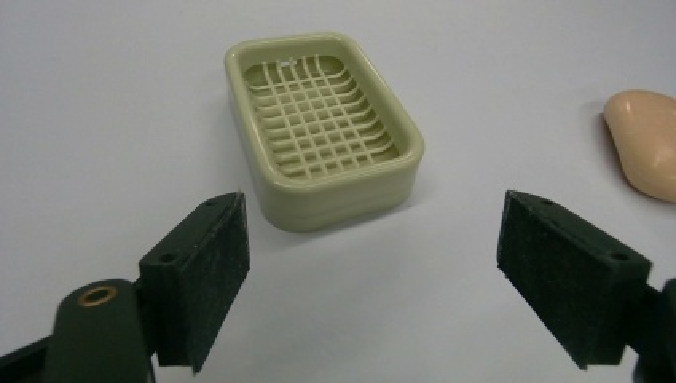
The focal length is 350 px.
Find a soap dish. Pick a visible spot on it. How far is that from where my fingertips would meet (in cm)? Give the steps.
Where the fingertips would meet: pixel (367, 214), depth ≈ 11.4 cm
Soap dish: pixel (322, 125), depth ≈ 20.1 cm
Forward = object depth - fingertip depth = 20.1 - 11.4 = 8.7 cm
Right of the fingertips ≈ -1.9 cm
Down from the fingertips ≈ -4.6 cm
Total distance = sqrt(forward^2 + right^2 + down^2) = sqrt(8.7^2 + (-1.9)^2 + (-4.6)^2) = 10.0 cm
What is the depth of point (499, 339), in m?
0.152
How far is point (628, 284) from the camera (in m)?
0.063
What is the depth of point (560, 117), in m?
0.247
